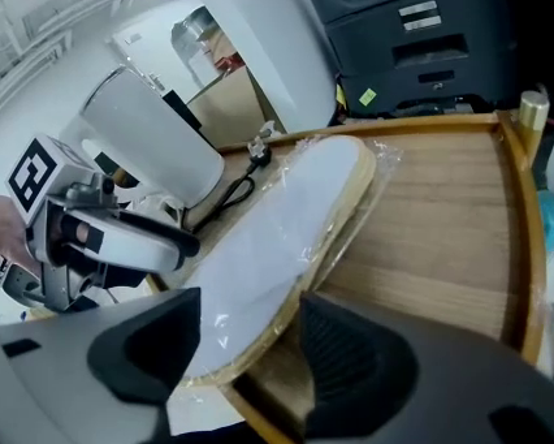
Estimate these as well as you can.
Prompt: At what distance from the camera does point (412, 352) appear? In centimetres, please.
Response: It's about 4.4 centimetres away.

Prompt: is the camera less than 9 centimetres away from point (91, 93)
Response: nope

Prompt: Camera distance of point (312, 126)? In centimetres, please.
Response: The depth is 67.5 centimetres.

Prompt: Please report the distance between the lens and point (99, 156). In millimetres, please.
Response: 366 millimetres or so.

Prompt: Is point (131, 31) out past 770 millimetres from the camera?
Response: yep

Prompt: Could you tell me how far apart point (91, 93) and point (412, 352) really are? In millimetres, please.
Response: 382 millimetres

